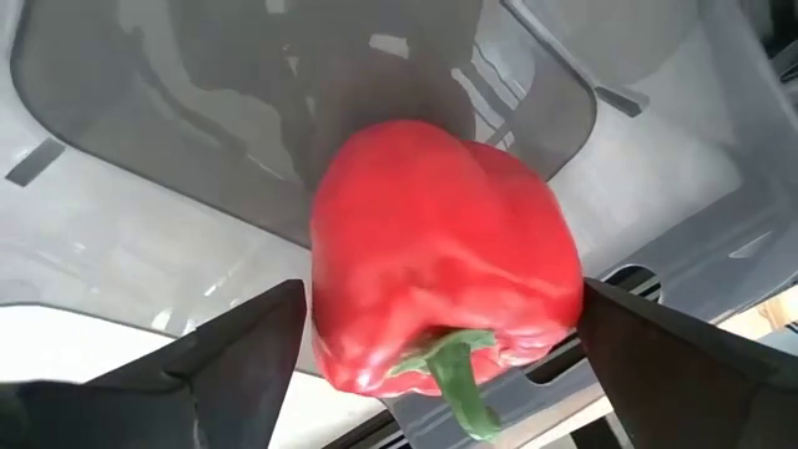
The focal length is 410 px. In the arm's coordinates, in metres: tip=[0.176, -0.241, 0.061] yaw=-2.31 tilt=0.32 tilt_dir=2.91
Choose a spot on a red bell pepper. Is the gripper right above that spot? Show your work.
Red bell pepper: pixel (444, 255)
Where the gripper would land: (440, 295)
Offset right in the picture ≈ -0.003 m
Offset up in the picture ≈ 0.021 m
Picture right, in the arm's axes = (cos(yaw), sin(yaw)) = (cos(-2.31), sin(-2.31)) = (-0.674, -0.739)
Picture up, in the arm's axes = (-sin(yaw), cos(yaw)) = (0.739, -0.674)
Move = offset right × picture right + offset up × picture up = -0.003 × (-0.674, -0.739) + 0.021 × (0.739, -0.674) = (0.018, -0.012) m
New position = tip + move = (0.176, -0.241) + (0.018, -0.012) = (0.194, -0.253) m
Length of the move = √(0.018² + (-0.012)²) = 0.022 m
Lined up (within 0.02 m)? 0.022 ≥ 0.02, so no
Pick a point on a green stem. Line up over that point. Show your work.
Green stem: pixel (455, 382)
Where the gripper would land: (440, 295)
Offset right in the picture ≈ -0.001 m
Offset up in the picture ≈ -0.006 m
Picture right, in the arm's axes = (cos(yaw), sin(yaw)) = (cos(-2.31), sin(-2.31)) = (-0.674, -0.739)
Picture up, in the arm's axes = (-sin(yaw), cos(yaw)) = (0.739, -0.674)
Move = offset right × picture right + offset up × picture up = -0.001 × (-0.674, -0.739) + (-0.006) × (0.739, -0.674) = (-0.004, 0.005) m
New position = tip + move = (0.176, -0.241) + (-0.004, 0.005) = (0.172, -0.236) m
Length of the move = √((-0.004)² + 0.005²) = 0.006 m
Lined up before moving (within 0.02 m)? 0.006 < 0.02, so yes
